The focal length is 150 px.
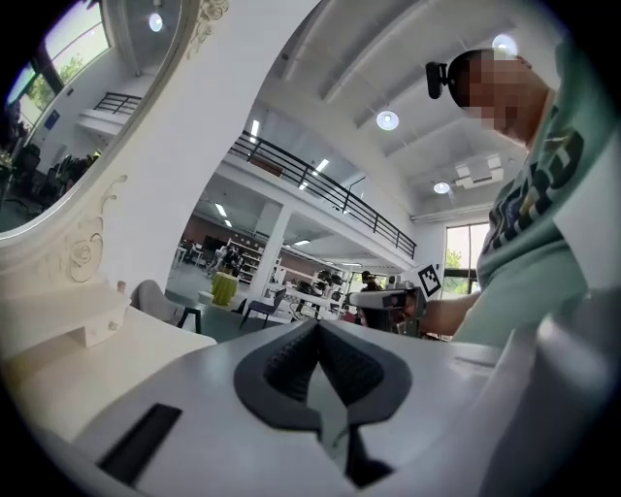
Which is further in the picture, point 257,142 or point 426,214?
point 426,214

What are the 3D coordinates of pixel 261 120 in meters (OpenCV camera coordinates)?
(-1.614, -3.959, 3.590)

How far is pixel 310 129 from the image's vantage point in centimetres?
358.9

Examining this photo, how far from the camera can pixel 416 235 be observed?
17.954 feet

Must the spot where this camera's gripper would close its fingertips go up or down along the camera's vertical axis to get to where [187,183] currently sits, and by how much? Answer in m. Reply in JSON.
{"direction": "up", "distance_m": 0.398}

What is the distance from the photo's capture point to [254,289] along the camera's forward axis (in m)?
2.642

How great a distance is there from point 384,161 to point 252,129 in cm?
466.4

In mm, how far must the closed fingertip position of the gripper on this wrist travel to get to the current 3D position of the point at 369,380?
61

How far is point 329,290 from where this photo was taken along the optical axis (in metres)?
3.420

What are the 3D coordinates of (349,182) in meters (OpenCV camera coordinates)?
(1.340, -2.412, 5.040)

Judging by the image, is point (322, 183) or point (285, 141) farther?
point (285, 141)

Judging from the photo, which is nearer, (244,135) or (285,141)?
(244,135)

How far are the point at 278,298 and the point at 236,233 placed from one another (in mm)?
4113

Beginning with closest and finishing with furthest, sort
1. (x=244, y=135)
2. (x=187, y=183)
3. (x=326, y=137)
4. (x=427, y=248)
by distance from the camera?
(x=187, y=183) < (x=244, y=135) < (x=326, y=137) < (x=427, y=248)

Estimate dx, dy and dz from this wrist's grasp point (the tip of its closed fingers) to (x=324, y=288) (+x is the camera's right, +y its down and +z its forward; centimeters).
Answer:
(26.2, 93.6, 331.7)

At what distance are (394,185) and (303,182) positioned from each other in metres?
3.710

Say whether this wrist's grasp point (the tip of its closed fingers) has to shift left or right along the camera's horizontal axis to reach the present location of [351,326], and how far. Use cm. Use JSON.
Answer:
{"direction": "right", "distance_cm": 1.9}

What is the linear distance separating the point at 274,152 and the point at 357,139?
2.817 m

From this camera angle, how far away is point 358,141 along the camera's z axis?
4.046 meters

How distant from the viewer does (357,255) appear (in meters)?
5.063

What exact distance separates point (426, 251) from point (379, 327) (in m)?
6.290

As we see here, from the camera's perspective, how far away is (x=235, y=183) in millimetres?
2702

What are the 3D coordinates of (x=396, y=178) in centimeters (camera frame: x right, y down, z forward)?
(318.0, -266.5, 487.7)

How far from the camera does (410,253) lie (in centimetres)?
526.0

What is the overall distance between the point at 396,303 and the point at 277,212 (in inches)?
140.69

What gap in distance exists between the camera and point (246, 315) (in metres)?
2.250

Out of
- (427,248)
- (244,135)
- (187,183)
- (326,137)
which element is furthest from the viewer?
(427,248)
